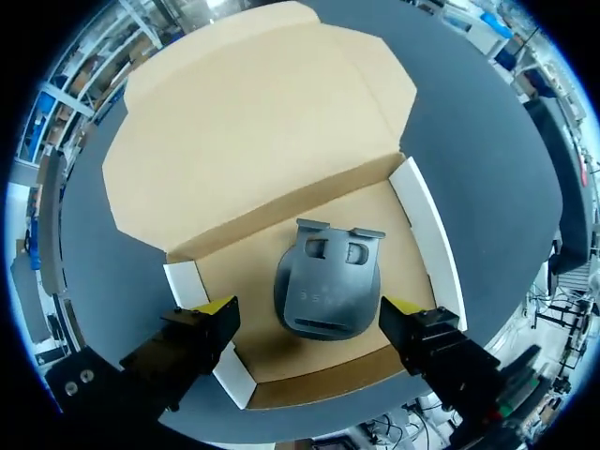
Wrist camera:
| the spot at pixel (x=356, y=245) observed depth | 14 centimetres |
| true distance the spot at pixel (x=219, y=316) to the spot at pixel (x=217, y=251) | 9 centimetres |
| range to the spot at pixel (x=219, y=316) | 9 centimetres |
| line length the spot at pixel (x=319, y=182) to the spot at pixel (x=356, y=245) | 5 centimetres |
